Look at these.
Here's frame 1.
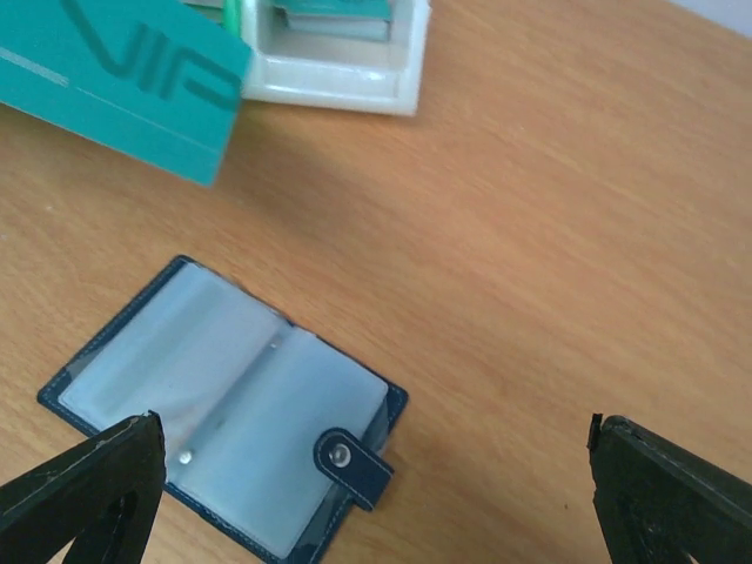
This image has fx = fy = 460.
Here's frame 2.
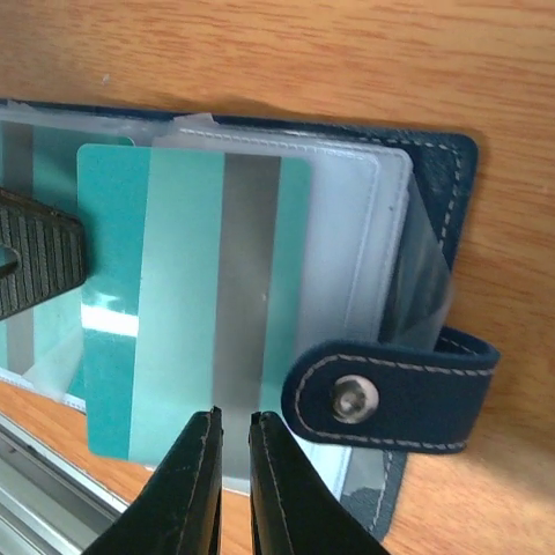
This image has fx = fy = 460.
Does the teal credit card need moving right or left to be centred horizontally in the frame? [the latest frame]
right
